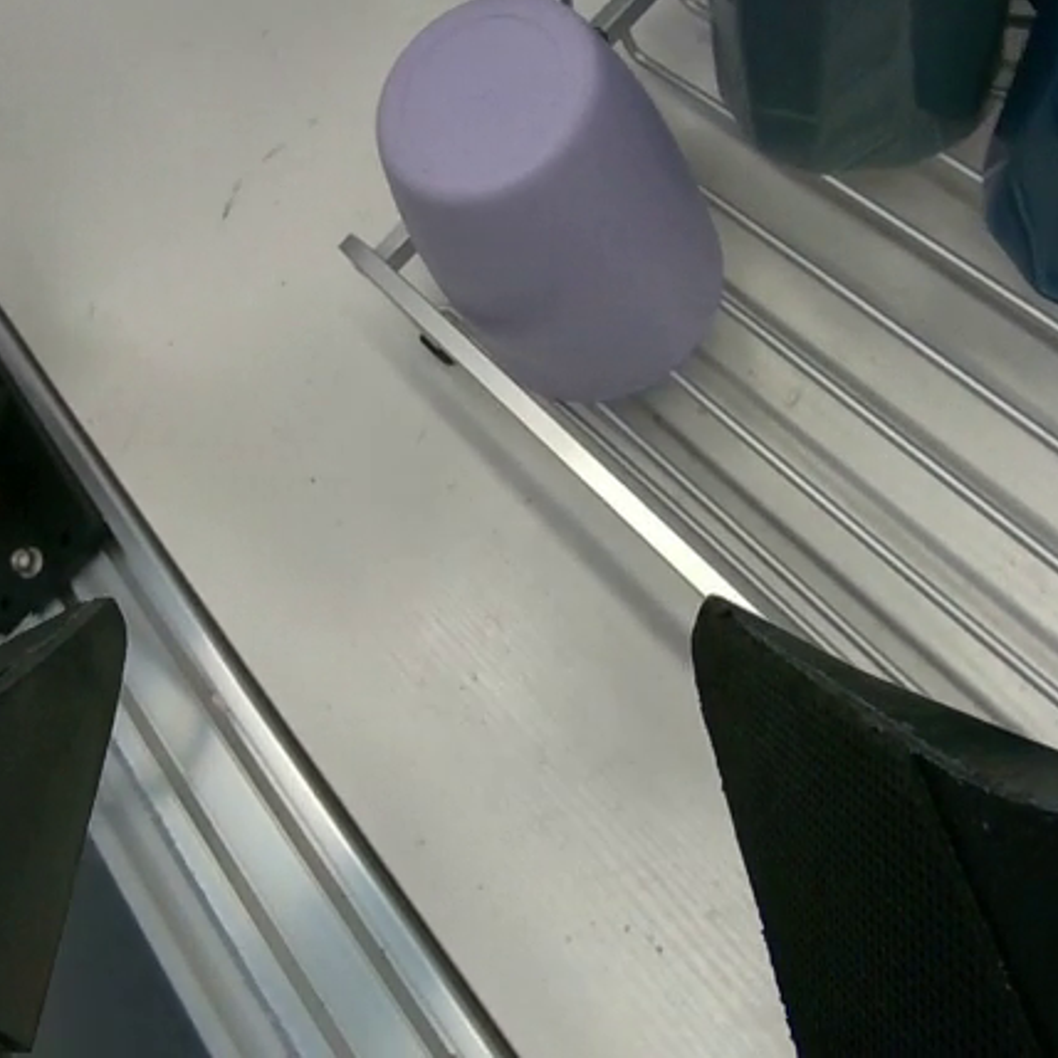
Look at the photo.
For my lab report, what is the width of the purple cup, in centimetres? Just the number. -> 6.4
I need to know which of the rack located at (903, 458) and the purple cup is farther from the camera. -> rack
